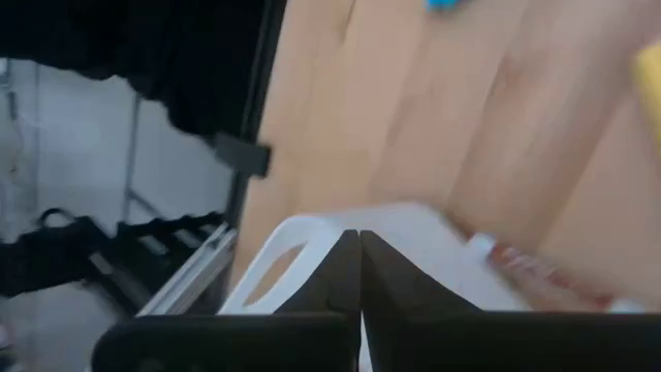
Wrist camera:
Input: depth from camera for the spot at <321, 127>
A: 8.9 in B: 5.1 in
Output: A
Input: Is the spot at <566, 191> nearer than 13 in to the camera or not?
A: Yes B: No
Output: A
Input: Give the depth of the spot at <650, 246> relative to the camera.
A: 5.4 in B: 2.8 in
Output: A
